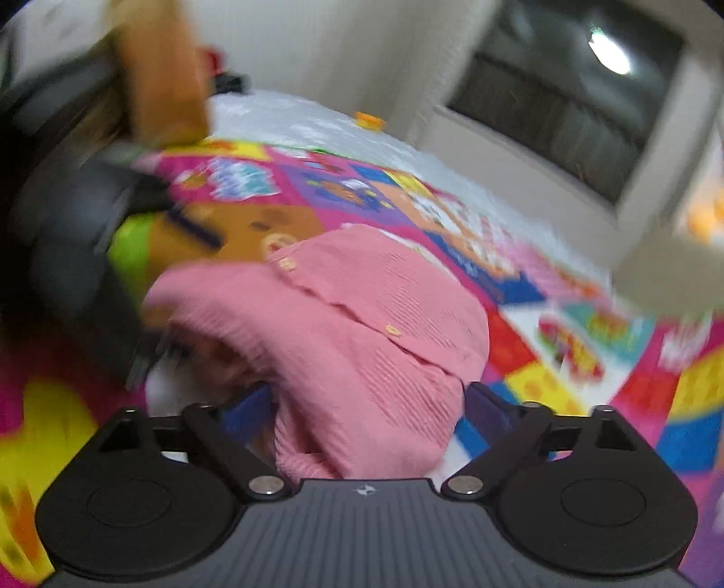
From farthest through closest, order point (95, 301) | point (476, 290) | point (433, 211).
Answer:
point (433, 211), point (476, 290), point (95, 301)

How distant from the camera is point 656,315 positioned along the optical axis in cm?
51.5

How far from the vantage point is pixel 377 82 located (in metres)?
2.13

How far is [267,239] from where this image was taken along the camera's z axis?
1.063 feet

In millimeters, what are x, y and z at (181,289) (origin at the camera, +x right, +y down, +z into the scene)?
(-102, -12, 164)

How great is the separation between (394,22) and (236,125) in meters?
2.01

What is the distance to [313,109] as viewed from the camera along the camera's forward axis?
1300 millimetres

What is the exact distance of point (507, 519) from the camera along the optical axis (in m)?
0.05

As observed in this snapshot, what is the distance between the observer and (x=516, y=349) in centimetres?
36.0

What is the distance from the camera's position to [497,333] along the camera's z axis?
1.223 ft

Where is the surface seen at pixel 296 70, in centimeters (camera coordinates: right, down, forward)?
(-43.4, -143.9, 162.7)

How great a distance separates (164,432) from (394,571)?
6.8 cm

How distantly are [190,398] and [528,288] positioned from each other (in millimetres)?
527

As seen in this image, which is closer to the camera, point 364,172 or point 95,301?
point 95,301

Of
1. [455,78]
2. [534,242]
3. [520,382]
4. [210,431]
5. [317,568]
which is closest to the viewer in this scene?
[317,568]

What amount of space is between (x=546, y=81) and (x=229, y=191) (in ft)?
7.59

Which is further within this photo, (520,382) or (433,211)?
(433,211)

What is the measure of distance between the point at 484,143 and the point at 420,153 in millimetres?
1034

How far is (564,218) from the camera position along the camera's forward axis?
1.82 m

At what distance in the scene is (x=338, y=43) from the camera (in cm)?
165.3

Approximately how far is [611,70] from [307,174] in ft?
7.49

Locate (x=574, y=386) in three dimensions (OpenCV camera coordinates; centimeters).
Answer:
(25.0, 9.2, 35.0)

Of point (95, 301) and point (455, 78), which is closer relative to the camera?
point (95, 301)
